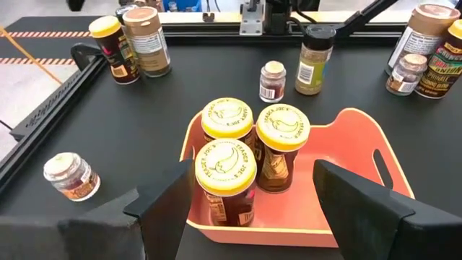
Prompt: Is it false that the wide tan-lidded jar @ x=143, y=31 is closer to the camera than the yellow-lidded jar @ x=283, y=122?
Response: Yes.

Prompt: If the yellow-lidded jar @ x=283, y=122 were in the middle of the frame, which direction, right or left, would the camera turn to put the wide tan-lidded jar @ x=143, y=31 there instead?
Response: Left.

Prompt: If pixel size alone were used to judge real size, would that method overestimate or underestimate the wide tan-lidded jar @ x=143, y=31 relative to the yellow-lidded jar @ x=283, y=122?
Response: Underestimate.

